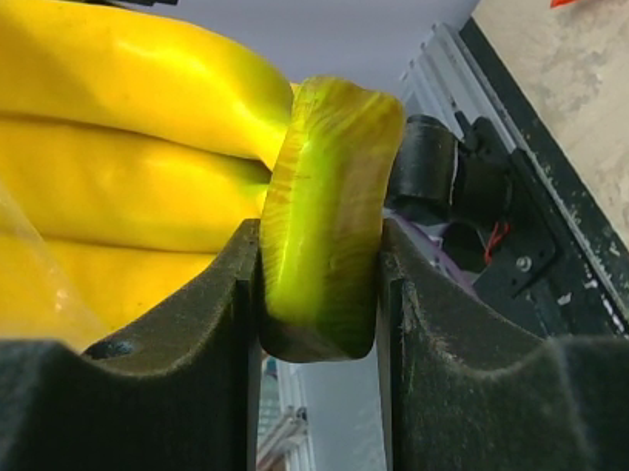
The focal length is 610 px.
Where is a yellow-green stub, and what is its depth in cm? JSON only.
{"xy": [321, 216], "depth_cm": 11.4}
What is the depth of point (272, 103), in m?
0.155
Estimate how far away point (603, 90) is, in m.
0.525
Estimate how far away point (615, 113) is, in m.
0.507
